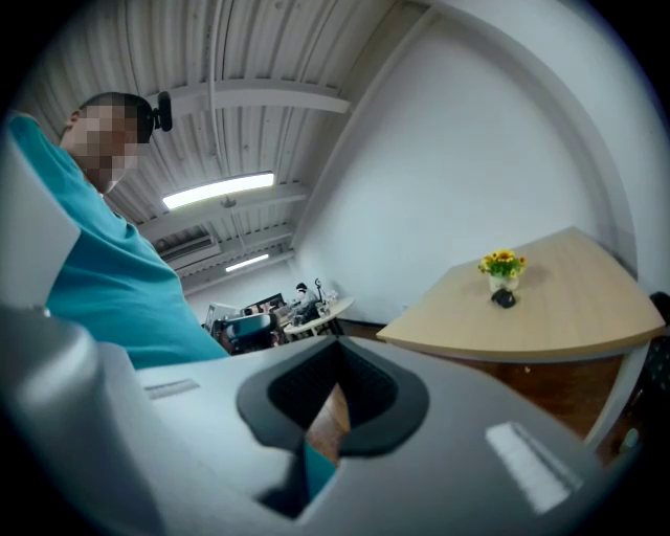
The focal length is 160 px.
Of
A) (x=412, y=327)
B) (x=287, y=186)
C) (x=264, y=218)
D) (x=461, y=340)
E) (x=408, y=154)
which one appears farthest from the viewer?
(x=264, y=218)

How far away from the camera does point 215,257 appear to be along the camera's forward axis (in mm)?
3398

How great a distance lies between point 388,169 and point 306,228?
243.9 centimetres

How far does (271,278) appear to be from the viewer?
16.266 feet

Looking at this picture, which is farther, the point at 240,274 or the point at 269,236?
the point at 240,274

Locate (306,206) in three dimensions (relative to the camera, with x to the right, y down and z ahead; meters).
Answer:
(-0.595, -1.077, 2.904)

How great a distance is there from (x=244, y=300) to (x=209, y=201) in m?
3.571

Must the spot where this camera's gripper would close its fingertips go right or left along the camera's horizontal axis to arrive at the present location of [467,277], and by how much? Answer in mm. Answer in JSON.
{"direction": "right", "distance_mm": 817}

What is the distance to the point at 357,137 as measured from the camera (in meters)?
1.525

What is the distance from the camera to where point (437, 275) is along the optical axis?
136.7 cm

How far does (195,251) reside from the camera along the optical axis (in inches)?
94.64

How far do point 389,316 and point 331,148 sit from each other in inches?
95.55

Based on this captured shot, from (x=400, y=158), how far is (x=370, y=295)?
1.861 meters

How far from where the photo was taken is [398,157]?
49.93 inches

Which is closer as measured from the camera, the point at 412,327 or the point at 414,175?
the point at 412,327

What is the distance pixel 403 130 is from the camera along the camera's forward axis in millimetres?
1108

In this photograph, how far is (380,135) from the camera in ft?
4.278

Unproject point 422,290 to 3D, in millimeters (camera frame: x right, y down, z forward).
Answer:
(922, 301, 1571)

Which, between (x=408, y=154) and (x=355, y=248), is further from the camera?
(x=355, y=248)

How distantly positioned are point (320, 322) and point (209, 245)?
2.626 metres

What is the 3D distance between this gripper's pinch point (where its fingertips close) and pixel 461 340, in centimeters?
52.8

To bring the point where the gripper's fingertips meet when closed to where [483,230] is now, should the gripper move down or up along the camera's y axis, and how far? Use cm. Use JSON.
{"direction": "up", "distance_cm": 28.9}

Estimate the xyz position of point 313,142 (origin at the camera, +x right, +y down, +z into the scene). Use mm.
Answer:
(-333, -1692, 1900)

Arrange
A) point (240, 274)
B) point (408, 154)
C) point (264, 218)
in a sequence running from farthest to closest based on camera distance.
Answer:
point (240, 274)
point (264, 218)
point (408, 154)

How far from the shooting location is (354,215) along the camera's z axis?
2060mm

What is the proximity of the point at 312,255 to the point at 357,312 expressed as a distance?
1.698 m

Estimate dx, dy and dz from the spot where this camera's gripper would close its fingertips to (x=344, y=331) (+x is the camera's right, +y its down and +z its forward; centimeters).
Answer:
(16.2, 131.3, 287.5)
